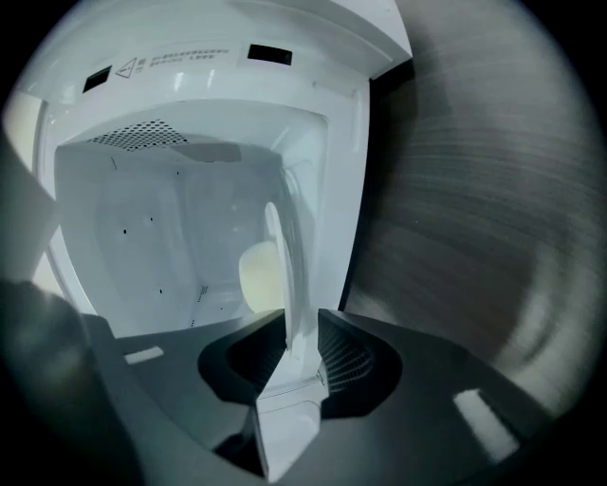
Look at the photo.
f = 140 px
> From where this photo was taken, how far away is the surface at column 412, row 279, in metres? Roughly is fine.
0.07 m
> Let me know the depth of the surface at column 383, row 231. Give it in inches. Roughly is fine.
3 in
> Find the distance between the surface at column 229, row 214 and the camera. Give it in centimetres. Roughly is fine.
30 cm
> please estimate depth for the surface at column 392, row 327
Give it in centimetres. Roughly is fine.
6 cm
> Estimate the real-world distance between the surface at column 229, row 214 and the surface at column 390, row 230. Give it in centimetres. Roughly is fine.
32 cm
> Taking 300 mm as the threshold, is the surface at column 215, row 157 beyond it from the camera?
No
